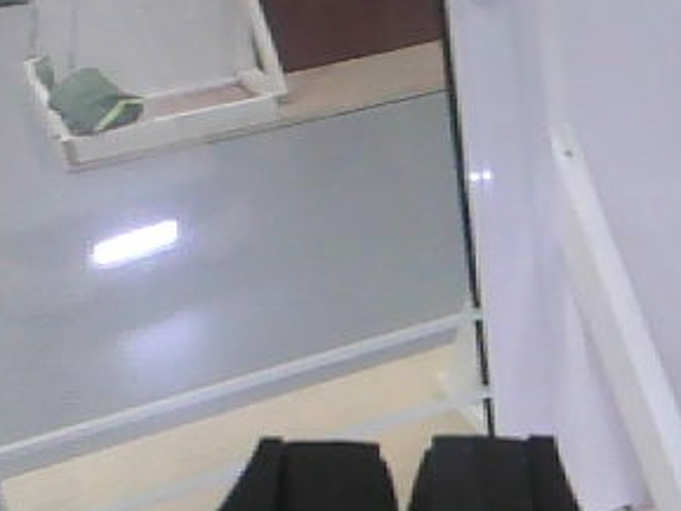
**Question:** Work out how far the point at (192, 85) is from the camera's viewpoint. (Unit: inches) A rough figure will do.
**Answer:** About 44 in

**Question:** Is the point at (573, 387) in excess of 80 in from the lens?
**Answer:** No

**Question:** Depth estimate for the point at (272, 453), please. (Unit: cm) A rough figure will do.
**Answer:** About 13 cm

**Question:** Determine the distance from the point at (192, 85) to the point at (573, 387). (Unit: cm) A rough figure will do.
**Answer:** About 56 cm

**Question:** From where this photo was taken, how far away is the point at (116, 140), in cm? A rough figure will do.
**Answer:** About 111 cm

